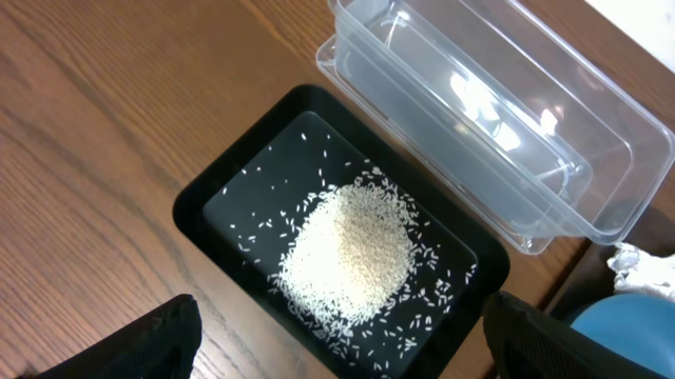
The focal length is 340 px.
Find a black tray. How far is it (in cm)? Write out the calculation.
Pixel: (268, 191)
Opposite edges: (232, 145), (459, 345)
Size in the image = sqrt((459 - 232)^2 + (345 - 145)^2) = 303 px
Physical size: about 28.4 cm
Distance = focal length * physical size / size in the image = 340 * 28.4 / 303 = 31.9 cm
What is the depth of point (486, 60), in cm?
38.2
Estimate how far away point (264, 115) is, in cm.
33.6
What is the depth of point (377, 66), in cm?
31.4
